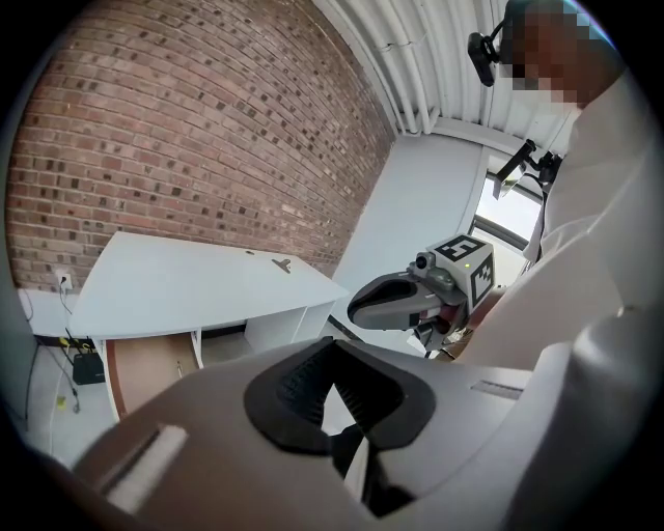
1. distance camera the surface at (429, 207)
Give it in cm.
147.3
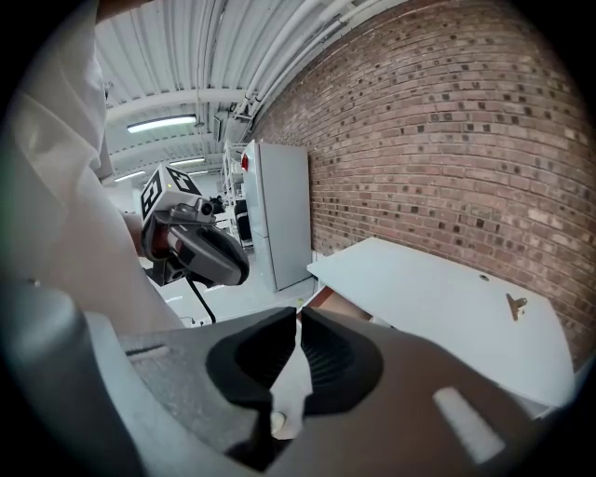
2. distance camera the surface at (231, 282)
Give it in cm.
14.2
